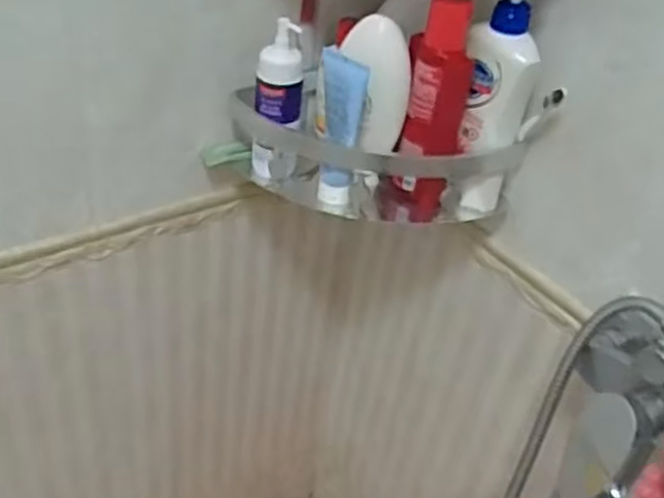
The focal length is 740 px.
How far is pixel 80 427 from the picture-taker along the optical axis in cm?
101.7

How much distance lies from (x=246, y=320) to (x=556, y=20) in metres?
0.614

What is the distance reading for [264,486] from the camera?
4.806 ft

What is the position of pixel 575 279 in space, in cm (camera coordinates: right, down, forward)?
(26.0, 3.3, 81.2)

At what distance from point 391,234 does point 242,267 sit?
210mm

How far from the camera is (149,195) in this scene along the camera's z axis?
0.862 metres

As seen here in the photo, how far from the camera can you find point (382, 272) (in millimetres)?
1084

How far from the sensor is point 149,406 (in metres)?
1.086

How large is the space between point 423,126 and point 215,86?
230mm

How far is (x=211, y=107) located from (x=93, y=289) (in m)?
0.270

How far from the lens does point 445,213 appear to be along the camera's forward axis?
796mm

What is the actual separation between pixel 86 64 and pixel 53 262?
244 mm

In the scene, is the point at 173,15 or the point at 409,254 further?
the point at 409,254

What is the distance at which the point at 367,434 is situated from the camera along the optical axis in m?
1.284

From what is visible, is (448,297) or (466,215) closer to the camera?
(466,215)

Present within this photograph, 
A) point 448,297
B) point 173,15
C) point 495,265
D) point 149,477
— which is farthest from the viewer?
point 149,477

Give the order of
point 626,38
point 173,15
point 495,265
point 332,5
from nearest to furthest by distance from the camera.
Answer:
1. point 626,38
2. point 173,15
3. point 332,5
4. point 495,265

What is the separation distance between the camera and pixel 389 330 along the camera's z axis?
113.1 centimetres

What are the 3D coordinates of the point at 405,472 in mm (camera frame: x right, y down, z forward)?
(122, 371, 1228)

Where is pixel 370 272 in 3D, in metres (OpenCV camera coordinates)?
(0.058, 0.036, 1.116)

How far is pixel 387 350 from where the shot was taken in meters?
1.159

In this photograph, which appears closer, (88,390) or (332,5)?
(332,5)

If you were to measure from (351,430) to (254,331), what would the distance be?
1.017ft
